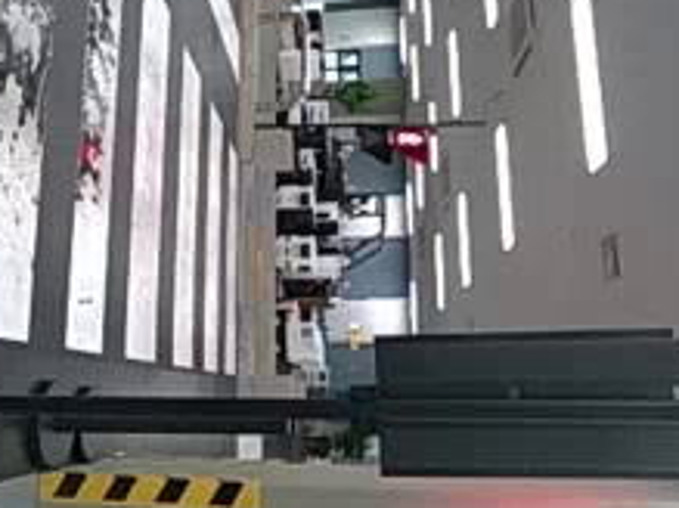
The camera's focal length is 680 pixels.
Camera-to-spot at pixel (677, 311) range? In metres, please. 3.35 m
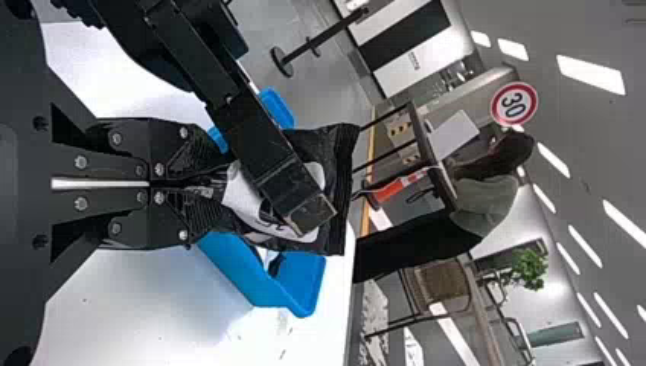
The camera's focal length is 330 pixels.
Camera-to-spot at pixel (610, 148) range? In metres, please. 3.59 m
